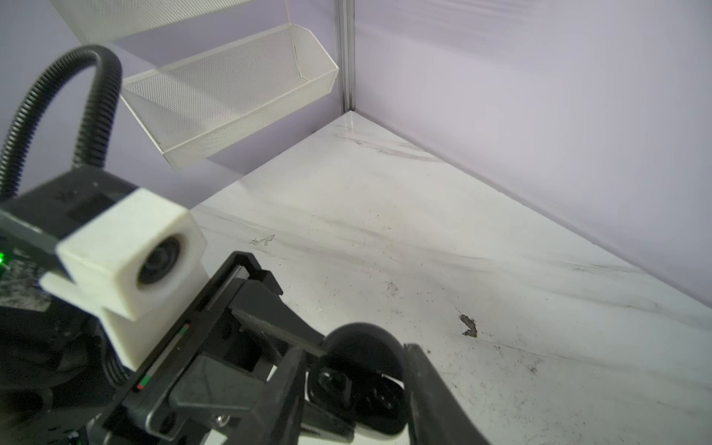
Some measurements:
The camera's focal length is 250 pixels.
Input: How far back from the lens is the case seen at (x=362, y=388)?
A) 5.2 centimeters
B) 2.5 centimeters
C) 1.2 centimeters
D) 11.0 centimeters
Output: D)
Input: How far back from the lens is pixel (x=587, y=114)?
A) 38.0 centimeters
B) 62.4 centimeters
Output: A)
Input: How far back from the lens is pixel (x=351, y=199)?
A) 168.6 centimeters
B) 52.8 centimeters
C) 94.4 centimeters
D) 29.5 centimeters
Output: B)
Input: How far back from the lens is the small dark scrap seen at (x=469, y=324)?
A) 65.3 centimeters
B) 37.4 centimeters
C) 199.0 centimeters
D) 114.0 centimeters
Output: B)
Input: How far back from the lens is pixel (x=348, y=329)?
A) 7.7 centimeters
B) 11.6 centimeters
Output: B)
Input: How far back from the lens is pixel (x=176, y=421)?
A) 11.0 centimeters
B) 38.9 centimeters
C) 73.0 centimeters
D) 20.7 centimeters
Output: A)
